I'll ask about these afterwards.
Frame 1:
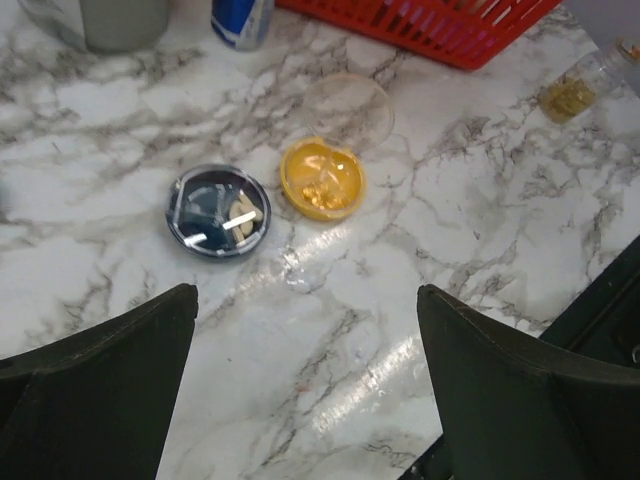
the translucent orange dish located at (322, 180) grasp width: 7 cm.
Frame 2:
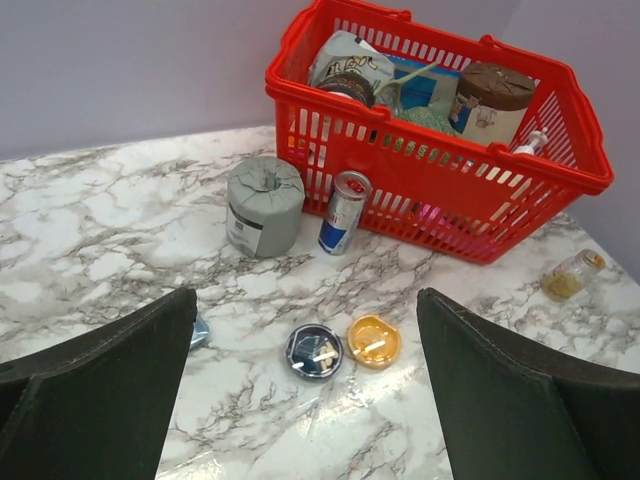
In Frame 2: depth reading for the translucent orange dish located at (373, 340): 54 cm.
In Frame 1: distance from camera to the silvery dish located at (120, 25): 30 cm.
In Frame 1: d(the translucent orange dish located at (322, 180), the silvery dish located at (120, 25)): 20 cm.
